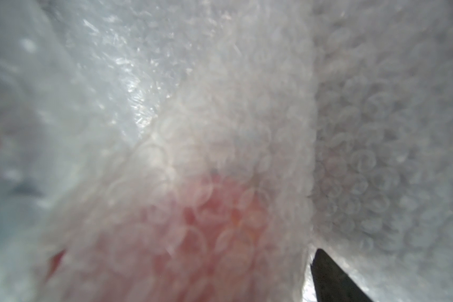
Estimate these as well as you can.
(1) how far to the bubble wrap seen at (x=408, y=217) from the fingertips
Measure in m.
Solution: 0.080
